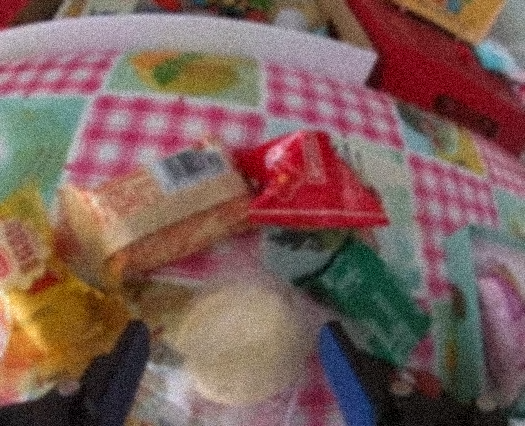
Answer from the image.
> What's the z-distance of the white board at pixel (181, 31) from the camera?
about 24.1 cm
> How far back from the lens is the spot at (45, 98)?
about 17.8 cm
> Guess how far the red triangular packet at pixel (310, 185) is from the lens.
about 14.6 cm
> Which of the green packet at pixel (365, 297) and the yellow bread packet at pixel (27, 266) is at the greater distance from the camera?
the green packet
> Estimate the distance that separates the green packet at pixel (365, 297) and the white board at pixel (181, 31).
about 25.6 cm
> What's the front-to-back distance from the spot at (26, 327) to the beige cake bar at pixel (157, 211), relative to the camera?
about 4.3 cm
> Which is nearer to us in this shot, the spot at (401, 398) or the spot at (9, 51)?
the spot at (401, 398)
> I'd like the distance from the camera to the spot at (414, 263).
about 20.0 cm
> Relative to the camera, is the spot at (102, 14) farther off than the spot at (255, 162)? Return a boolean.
true
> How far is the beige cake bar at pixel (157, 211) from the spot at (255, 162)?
about 6.5 cm
